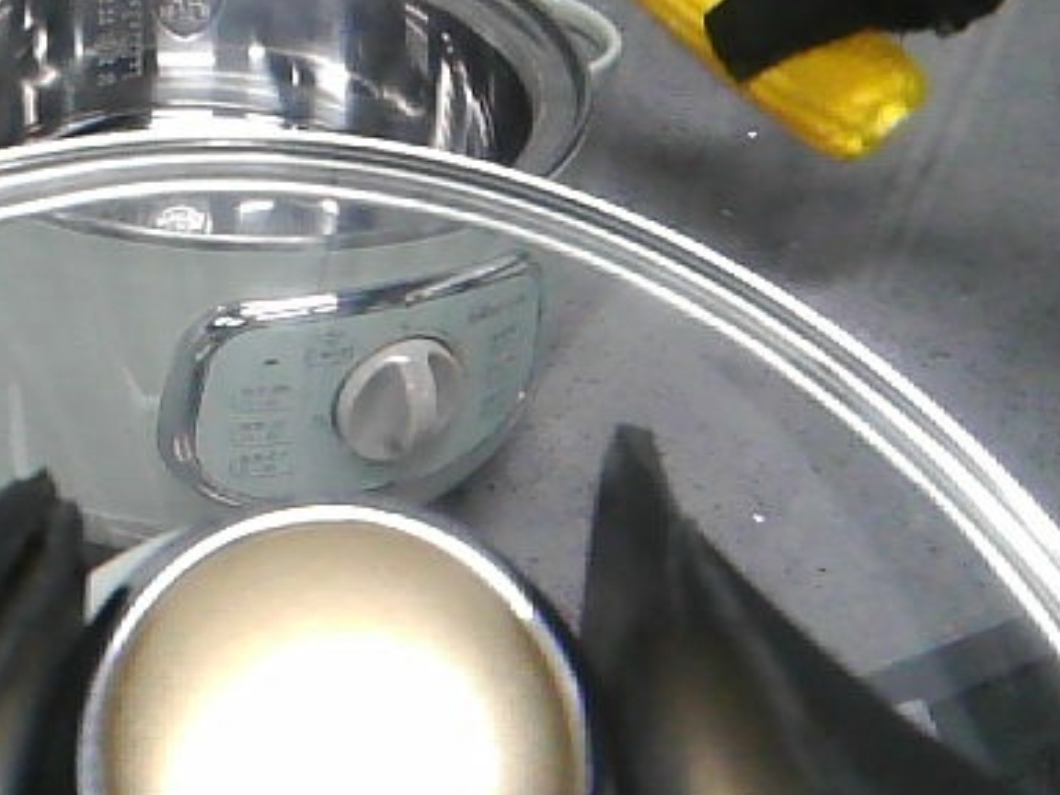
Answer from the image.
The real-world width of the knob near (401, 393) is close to 3.8 cm.
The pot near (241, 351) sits 35.3 cm from the camera.
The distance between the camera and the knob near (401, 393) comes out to 37.0 cm.
